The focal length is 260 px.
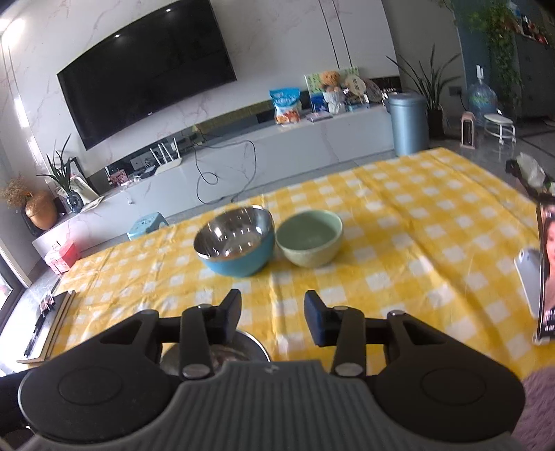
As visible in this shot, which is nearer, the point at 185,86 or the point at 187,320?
the point at 187,320

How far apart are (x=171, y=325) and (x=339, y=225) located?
300 millimetres

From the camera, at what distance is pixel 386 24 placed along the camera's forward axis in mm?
1258

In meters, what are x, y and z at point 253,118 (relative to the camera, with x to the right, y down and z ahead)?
(-0.126, -0.779, 1.643)

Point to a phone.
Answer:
[527,278]

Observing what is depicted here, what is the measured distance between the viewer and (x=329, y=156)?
1.543 meters

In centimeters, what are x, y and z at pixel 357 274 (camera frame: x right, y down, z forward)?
(11.3, 5.4, 33.2)

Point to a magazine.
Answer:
[546, 271]

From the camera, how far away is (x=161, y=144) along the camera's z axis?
158.8 centimetres

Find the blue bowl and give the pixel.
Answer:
(236, 243)

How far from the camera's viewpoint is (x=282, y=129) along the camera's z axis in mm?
1490

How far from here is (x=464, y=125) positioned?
1.252 metres

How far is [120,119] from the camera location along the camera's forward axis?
139.8 cm

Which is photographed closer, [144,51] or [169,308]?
[169,308]

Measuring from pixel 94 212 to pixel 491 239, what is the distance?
6.789 ft

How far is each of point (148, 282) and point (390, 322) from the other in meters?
0.466

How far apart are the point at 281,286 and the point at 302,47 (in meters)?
1.639

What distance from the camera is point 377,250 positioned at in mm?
356

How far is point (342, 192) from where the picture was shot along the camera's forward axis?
51.4 cm

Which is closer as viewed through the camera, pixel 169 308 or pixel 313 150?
pixel 169 308
